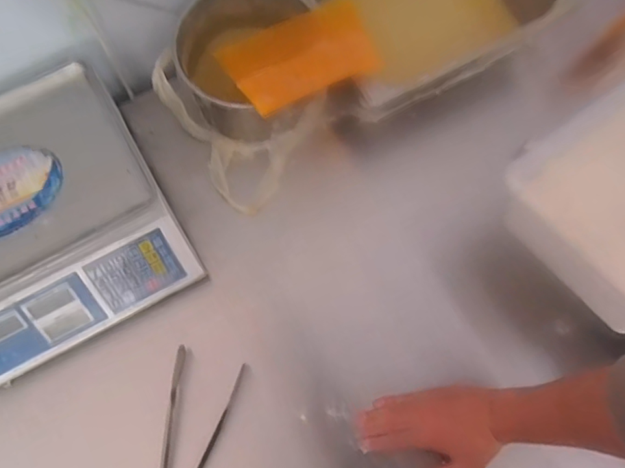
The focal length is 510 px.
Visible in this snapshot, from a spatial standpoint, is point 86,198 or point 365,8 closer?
point 86,198

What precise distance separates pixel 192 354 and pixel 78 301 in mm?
169

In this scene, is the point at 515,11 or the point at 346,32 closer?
the point at 346,32

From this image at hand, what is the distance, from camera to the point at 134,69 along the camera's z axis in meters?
0.76

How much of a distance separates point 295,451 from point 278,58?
0.54 metres

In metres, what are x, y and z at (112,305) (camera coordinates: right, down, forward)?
(-0.260, 0.094, 0.639)

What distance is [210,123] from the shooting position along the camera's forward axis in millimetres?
745

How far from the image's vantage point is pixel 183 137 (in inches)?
29.36

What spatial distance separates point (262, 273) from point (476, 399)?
13.02 inches

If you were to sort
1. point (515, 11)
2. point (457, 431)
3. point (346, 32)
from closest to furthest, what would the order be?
point (457, 431) < point (346, 32) < point (515, 11)

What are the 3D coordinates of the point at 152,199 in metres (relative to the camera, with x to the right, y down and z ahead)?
(-0.203, -0.043, 0.629)

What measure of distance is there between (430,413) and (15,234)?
1.830 feet

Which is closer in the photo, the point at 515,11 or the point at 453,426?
the point at 453,426

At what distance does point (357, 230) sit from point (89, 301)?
406 mm

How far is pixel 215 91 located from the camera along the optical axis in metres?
0.77

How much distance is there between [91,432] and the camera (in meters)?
0.68

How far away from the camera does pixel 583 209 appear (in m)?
0.57

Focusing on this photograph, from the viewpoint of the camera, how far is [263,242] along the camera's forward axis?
0.74m

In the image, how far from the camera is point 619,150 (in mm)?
615

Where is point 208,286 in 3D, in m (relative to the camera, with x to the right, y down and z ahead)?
(-0.150, 0.076, 0.714)

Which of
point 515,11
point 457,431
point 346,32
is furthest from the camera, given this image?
point 515,11

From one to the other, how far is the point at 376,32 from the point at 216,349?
1.865 feet

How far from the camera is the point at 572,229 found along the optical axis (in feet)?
1.78
